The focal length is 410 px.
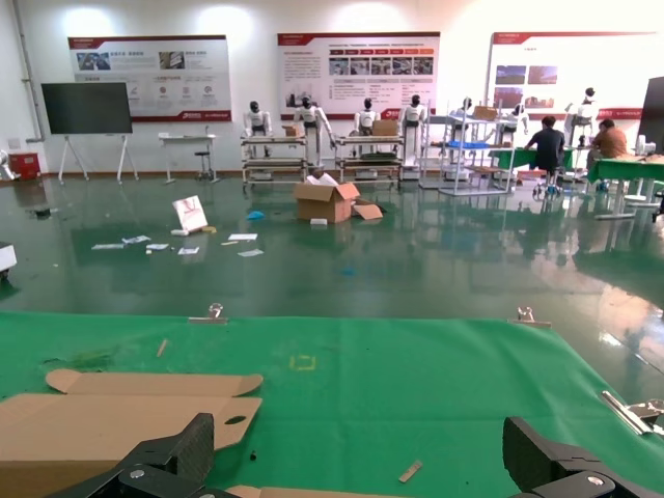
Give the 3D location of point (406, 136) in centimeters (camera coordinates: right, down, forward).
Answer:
(121.0, -193.9, 683.9)

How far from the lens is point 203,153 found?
6.860 meters

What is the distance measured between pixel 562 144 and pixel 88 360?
6.458 meters

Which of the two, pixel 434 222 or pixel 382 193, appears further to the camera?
pixel 382 193

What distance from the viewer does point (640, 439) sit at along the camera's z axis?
0.472m

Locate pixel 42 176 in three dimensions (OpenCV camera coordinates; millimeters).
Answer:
(-5071, -1297, 6976)

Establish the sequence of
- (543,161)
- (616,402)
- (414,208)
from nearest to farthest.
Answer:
(616,402) → (414,208) → (543,161)

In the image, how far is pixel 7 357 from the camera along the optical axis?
0.640 meters

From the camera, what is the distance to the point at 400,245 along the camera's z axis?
400.1 centimetres

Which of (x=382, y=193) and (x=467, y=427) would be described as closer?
(x=467, y=427)

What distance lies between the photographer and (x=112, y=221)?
4541 millimetres

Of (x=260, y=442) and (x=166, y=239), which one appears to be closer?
(x=260, y=442)

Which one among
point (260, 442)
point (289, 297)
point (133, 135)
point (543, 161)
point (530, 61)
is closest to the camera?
point (260, 442)

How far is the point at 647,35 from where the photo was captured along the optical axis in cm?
609.5

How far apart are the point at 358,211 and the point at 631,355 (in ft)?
9.597

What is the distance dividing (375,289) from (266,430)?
2548mm

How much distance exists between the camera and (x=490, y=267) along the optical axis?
355.1 centimetres

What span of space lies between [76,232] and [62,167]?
11.198 feet

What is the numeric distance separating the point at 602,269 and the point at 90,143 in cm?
741.2

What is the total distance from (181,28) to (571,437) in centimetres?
734.7

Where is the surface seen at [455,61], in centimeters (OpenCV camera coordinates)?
(195.3, -304.9, 648.3)

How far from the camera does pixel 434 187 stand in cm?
659.6

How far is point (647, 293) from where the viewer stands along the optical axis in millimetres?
3108
